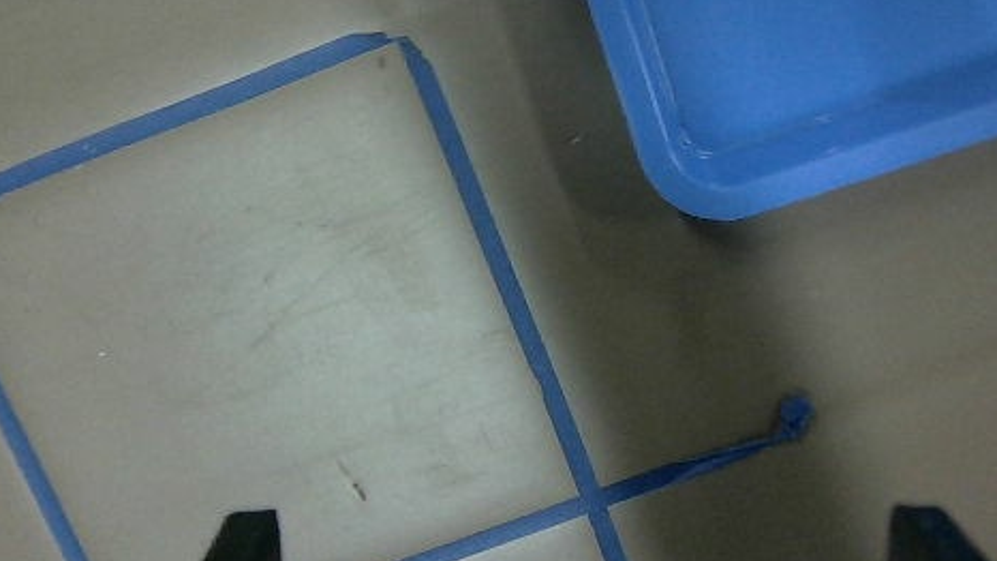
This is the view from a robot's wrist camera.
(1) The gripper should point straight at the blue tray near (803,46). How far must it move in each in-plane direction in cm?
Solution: Right 11.6 cm / up 7.9 cm.
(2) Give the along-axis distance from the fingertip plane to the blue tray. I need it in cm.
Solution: ~28.7 cm.
